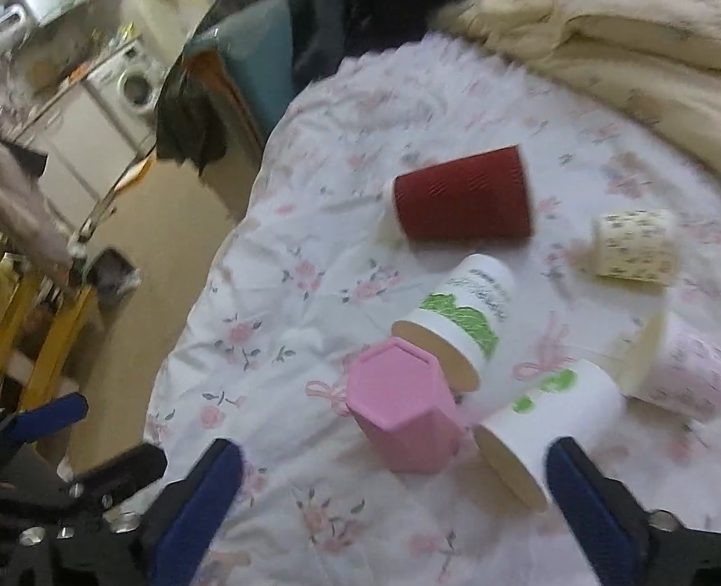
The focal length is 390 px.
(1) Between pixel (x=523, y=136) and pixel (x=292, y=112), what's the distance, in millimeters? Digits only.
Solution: 344
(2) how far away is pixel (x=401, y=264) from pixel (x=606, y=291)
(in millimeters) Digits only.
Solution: 183
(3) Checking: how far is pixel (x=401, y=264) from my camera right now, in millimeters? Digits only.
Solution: 349
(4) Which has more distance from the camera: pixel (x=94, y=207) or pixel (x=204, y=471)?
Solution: pixel (x=94, y=207)
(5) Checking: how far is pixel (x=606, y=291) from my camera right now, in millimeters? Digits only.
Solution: 271
